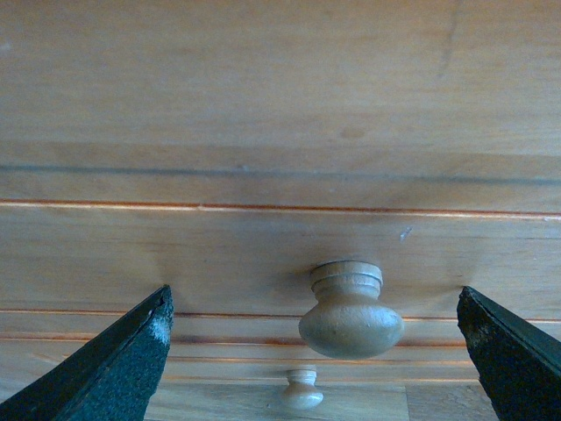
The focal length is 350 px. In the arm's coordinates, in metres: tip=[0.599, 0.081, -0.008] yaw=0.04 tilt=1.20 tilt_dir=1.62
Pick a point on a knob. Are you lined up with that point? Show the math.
Knob: at (351, 309)
Going straight down, the gripper lands at: (308, 293)
Offset right in the picture ≈ 0.007 m
Offset up in the picture ≈ -0.013 m
Picture right, in the arm's axes = (cos(yaw), sin(yaw)) = (cos(0.04), sin(0.04)) = (0.999, 0.040)
Picture up, in the arm's axes = (-sin(yaw), cos(yaw)) = (-0.040, 0.999)
Move = offset right · picture right + offset up · picture up = 0.007 · (0.999, 0.040) + (-0.013) · (-0.040, 0.999) = (0.008, -0.013) m
Goal = tip + move = (0.599, 0.081) + (0.008, -0.013) = (0.607, 0.068) m
Distance to move = √(0.008² + (-0.013)²) = 0.015 m
Lined up (within 0.02 m)? 0.015 < 0.02, so yes
